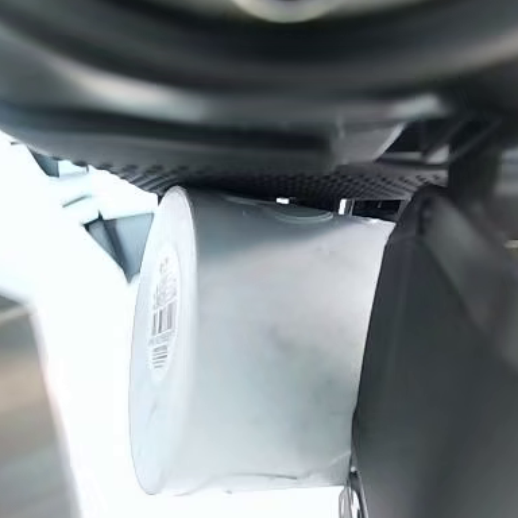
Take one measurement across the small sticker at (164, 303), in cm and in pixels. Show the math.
Actual size ≈ 2.8 cm
Edge pixels: (161, 377), (167, 249)
Apparent size = √((167 - 161)² + (377 - 249)²) = 128 px
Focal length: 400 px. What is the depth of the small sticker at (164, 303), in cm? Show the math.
Distance from the camera = focal length × actual size / apparent size = 400 × 2.8 / 128 = 8.8 cm
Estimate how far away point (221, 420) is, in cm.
7.1
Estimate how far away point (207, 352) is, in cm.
7.1
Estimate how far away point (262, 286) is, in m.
0.076
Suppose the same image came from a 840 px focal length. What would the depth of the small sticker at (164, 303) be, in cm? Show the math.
Distance from the camera = focal length × actual size / apparent size = 840 × 2.8 / 128 = 18.4 cm
